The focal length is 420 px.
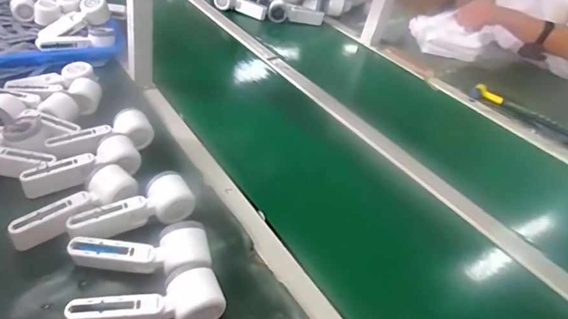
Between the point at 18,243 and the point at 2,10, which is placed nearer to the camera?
the point at 18,243

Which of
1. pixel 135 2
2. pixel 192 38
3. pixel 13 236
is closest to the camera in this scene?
pixel 13 236

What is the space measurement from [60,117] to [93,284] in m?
0.32

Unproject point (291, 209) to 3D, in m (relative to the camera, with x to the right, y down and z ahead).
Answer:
(0.008, 0.085, 0.744)

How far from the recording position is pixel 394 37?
1.51 m

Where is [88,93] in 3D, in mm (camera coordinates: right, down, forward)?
(-363, -121, 719)

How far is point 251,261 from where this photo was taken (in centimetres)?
56.2

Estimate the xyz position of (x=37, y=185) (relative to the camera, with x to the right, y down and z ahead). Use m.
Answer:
(-0.353, 0.038, 0.557)

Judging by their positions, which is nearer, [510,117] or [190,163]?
[190,163]

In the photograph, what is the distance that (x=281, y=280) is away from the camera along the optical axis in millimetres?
556

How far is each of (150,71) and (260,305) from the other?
529 mm

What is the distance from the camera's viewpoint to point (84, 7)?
842 mm

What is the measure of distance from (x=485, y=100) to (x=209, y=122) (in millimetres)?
685

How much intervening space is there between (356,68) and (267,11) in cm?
32.4

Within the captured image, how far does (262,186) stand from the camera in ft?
2.33

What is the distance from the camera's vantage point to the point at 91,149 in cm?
61.5

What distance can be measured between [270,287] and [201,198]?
0.16 metres

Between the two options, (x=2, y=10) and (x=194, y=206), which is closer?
(x=194, y=206)

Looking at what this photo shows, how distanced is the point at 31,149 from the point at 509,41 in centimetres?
153.7

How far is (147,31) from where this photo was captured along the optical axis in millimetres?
789

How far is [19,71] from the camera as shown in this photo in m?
0.75

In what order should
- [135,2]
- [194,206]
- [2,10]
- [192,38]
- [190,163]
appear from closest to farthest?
[194,206], [190,163], [135,2], [2,10], [192,38]

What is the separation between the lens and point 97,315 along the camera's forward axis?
43.5cm
